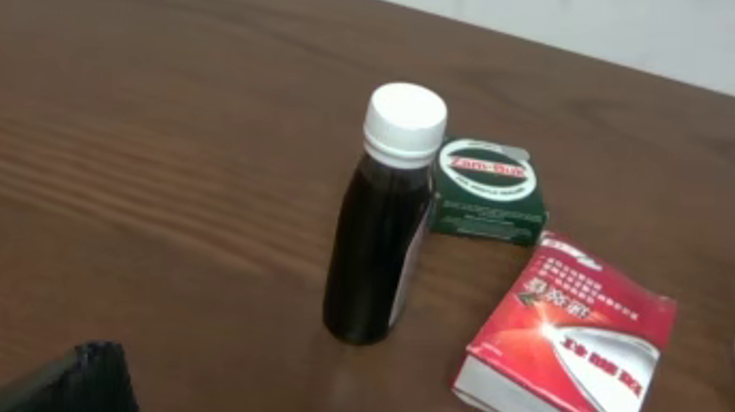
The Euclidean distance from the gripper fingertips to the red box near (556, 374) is 18.9 centimeters.
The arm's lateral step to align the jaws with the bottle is 2.3 centimeters to the left.
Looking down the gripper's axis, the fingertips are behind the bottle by 15.3 centimeters.
